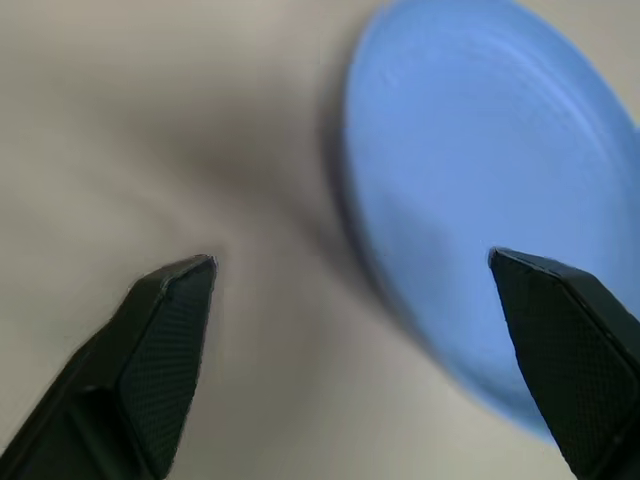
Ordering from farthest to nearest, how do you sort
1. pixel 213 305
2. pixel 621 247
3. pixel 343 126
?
pixel 621 247, pixel 343 126, pixel 213 305

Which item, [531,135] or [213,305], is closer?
[213,305]

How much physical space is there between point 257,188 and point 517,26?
0.166 meters

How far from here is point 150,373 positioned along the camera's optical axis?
0.065 m

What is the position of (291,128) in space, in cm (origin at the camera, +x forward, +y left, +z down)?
(13.8, 0.8, -3.9)

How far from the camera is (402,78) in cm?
16.0

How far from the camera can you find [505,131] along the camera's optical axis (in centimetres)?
19.3

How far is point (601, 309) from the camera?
0.066 meters

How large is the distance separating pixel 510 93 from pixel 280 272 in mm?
159

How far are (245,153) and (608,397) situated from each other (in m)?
0.109

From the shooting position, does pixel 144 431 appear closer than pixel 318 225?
Yes

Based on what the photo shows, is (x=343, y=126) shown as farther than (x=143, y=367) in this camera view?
Yes

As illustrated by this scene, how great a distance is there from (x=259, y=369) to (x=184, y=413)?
2.9 cm

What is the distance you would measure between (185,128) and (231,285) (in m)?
0.051

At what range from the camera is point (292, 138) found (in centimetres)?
13.7

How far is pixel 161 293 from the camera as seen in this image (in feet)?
0.234

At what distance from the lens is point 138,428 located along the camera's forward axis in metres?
0.061

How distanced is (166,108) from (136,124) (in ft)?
0.036

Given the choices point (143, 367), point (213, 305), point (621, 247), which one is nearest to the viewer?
point (143, 367)

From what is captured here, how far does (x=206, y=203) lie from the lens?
117mm

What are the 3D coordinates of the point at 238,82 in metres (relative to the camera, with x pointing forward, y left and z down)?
(0.134, 0.026, -0.054)

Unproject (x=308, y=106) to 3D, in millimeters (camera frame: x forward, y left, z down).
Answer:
(144, 2, -49)

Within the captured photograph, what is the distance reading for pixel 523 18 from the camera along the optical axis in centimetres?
19.6
